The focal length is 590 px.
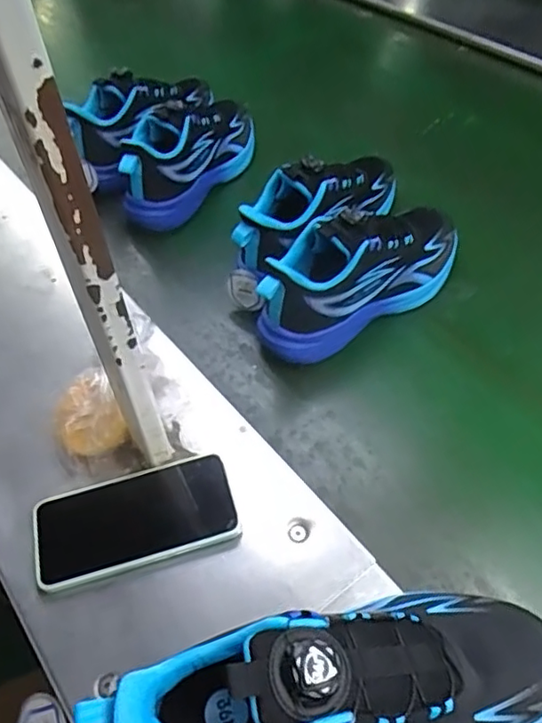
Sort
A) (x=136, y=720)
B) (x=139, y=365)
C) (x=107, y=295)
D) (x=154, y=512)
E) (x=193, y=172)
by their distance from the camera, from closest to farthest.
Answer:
1. (x=136, y=720)
2. (x=107, y=295)
3. (x=139, y=365)
4. (x=154, y=512)
5. (x=193, y=172)

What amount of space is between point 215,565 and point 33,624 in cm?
14.0

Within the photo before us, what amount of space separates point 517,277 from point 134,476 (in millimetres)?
457

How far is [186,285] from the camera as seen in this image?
697 millimetres

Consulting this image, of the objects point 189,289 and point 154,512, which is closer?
point 154,512

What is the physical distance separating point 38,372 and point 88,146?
0.33m

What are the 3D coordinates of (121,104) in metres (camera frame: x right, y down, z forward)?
(-0.194, -0.332, 0.768)

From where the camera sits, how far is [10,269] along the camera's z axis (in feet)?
2.27

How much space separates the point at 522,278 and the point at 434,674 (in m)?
0.45

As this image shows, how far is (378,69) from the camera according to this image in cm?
146.1

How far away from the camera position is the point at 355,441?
543 millimetres

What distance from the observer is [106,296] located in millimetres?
353

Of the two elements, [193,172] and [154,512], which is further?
[193,172]

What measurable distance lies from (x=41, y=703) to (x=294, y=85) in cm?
130.1

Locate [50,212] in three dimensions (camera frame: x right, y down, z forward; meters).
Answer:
(-0.117, -0.079, 0.312)

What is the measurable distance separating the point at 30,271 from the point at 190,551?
40.4cm

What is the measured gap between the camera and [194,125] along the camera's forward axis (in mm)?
718

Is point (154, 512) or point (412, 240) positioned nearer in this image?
point (154, 512)

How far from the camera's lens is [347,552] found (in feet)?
1.50

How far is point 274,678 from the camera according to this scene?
0.30 metres

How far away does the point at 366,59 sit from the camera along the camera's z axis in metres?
1.45

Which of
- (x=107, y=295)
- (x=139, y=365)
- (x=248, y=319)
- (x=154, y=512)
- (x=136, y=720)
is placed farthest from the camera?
(x=248, y=319)

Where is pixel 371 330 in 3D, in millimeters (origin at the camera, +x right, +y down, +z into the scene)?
(106, -32, 624)
